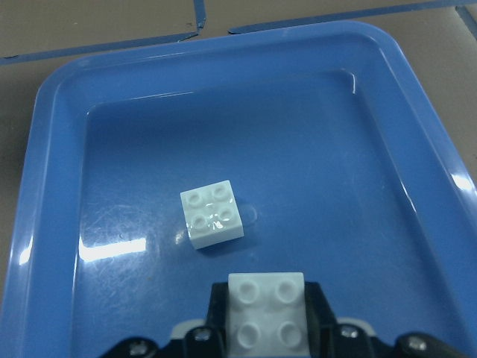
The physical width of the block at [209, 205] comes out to thirty-two millimetres.
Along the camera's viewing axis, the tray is two hundred sixty-four millimetres out.
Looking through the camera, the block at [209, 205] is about two hundred nine millimetres away.
